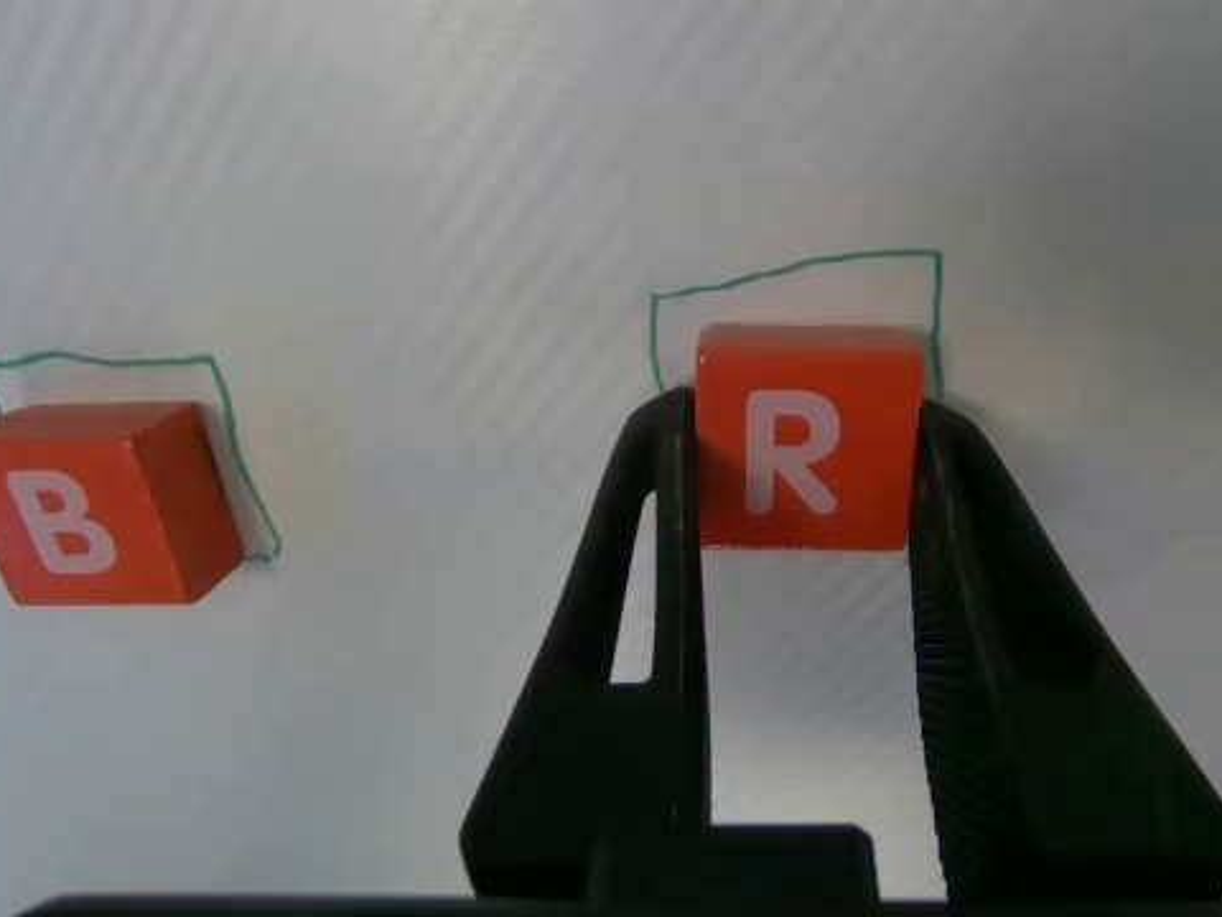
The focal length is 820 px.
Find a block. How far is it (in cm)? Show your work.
Pixel: (92, 492)
Edges: (91, 406), (97, 605)
Apparent size = √((97 - 91)² + (605 - 406)²) = 199 px
Real size ≈ 3.1 cm
Distance = focal length · real size / apparent size = 820 · 3.1 / 199 = 12.8 cm
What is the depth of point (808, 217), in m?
0.115
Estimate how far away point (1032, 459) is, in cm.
12.7
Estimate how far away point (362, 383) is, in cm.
12.8
